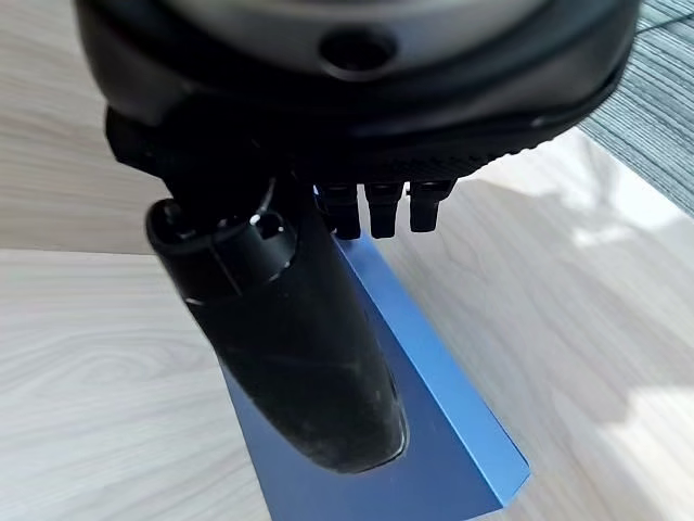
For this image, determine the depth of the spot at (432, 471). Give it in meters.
Around 0.12 m

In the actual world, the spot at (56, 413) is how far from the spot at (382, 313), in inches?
Around 12 in

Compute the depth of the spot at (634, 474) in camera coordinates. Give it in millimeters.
Around 154 mm

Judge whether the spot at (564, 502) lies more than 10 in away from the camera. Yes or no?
No

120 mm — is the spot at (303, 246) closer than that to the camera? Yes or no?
Yes

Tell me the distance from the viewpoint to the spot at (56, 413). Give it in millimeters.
Around 265 mm

